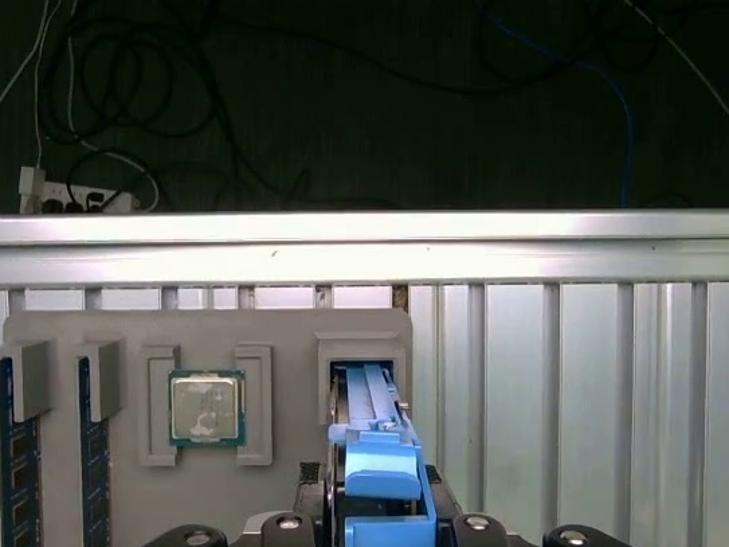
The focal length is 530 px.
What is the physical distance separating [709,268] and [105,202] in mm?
1066

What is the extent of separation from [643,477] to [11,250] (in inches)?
14.01

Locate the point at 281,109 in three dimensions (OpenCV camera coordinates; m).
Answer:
(-0.171, -0.336, 1.087)

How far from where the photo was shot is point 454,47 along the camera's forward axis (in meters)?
1.099

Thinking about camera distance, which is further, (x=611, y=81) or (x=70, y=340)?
(x=611, y=81)

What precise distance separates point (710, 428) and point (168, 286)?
299 millimetres

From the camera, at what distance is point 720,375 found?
28.9 cm

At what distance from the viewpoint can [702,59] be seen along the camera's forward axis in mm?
1129

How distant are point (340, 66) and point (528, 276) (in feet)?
3.026

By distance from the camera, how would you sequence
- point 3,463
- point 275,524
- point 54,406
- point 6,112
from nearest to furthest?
point 275,524 < point 3,463 < point 54,406 < point 6,112

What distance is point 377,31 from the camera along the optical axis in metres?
1.090

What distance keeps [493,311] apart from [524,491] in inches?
3.87

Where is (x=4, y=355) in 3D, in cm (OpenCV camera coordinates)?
(-16.7, 3.8, 23.8)

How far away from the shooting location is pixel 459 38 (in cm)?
109.9

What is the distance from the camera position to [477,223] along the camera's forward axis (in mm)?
279

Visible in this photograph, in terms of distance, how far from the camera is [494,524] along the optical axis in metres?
0.108

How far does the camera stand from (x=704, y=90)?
1.132 m

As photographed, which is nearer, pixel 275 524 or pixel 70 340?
pixel 275 524

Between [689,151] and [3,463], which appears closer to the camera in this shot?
[3,463]

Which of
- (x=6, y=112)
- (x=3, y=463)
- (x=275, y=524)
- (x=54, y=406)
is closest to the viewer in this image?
(x=275, y=524)

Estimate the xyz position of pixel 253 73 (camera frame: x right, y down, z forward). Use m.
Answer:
(-0.229, -0.410, 1.082)

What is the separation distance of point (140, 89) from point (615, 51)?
0.987 metres

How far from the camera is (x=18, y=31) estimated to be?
1072mm
